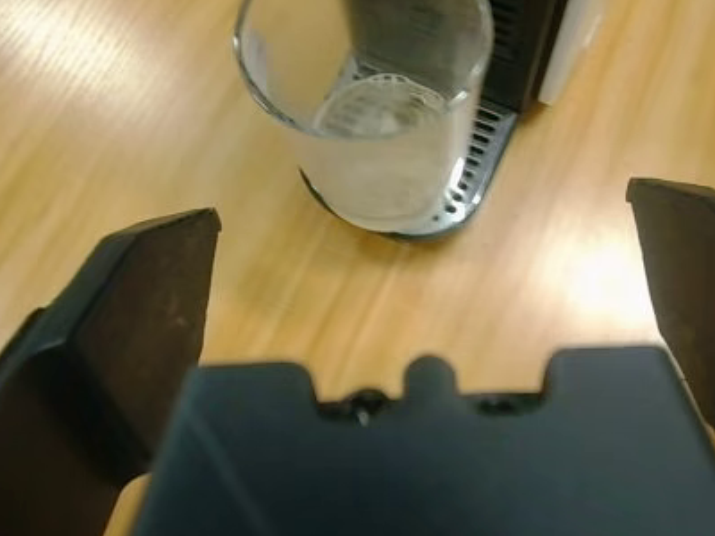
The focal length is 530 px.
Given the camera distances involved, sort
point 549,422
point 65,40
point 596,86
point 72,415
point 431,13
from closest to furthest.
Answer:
point 549,422 < point 72,415 < point 431,13 < point 596,86 < point 65,40

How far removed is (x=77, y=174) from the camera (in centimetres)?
27.6

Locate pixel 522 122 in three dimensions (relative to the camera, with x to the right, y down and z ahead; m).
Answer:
(0.081, -0.072, 0.252)

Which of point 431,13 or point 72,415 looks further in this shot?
point 431,13

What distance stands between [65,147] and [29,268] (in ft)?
0.206

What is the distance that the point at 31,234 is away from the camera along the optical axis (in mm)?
270

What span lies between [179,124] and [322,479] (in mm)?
260

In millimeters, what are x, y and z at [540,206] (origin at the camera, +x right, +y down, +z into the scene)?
(85, -29, 239)

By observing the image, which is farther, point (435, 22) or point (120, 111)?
point (120, 111)

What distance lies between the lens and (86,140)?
28.1 cm

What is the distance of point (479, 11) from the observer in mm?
141

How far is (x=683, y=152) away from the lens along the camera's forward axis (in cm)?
23.6

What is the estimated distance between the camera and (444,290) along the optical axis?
235mm

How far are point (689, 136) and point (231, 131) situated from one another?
0.737ft

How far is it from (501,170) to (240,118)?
5.23 inches

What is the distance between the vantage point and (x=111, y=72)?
0.953ft

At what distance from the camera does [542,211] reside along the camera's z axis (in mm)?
238

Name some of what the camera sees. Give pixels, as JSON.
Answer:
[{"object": "empty clear glass", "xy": [367, 81]}]
